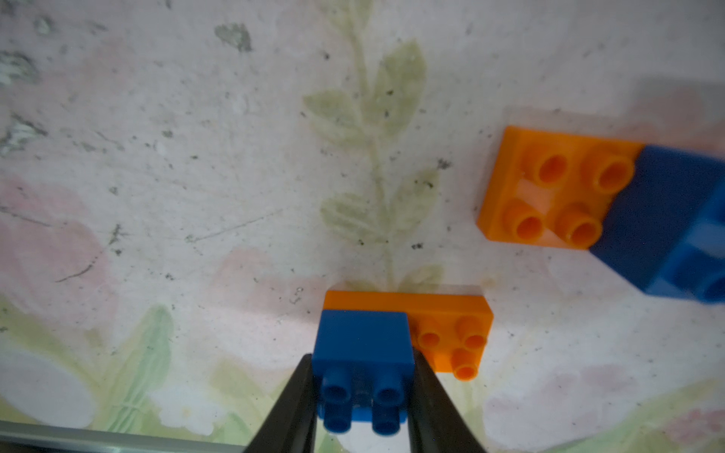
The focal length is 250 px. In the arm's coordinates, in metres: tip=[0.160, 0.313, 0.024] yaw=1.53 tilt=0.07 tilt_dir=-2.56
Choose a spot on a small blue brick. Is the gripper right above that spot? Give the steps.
Small blue brick: pixel (653, 241)
Going straight down, the gripper lands at: (360, 366)
Gap right in the image ≈ 0.072 m
Gap up in the image ≈ 0.056 m
Image right, in the arm's axes = (cos(yaw), sin(yaw)) = (cos(1.53), sin(1.53)) = (0.041, 0.999)
Image up, in the arm's axes = (-sin(yaw), cos(yaw)) = (-0.999, 0.041)
Move = gap right × image right + gap up × image up = 0.072 × (0.041, 0.999) + 0.056 × (-0.999, 0.041) = (-0.053, 0.074) m
Goal = tip + move = (0.160, 0.313) + (-0.053, 0.074) = (0.107, 0.387) m
Length of the move = √((-0.053)² + 0.074²) = 0.091 m
Lined up (within 0.02 m)? 0.091 ≥ 0.02, so no
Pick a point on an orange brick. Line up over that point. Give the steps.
Orange brick: pixel (560, 176)
Going straight down, the gripper lands at: (360, 366)
Gap right in the image ≈ 0.051 m
Gap up in the image ≈ 0.068 m
Image right, in the arm's axes = (cos(yaw), sin(yaw)) = (cos(1.53), sin(1.53)) = (0.041, 0.999)
Image up, in the arm's axes = (-sin(yaw), cos(yaw)) = (-0.999, 0.041)
Move = gap right × image right + gap up × image up = 0.051 × (0.041, 0.999) + 0.068 × (-0.999, 0.041) = (-0.066, 0.054) m
Goal = tip + move = (0.160, 0.313) + (-0.066, 0.054) = (0.094, 0.367) m
Length of the move = √((-0.066)² + 0.054²) = 0.085 m
Lined up before moving (within 0.02 m)? 0.085 ≥ 0.02, so no
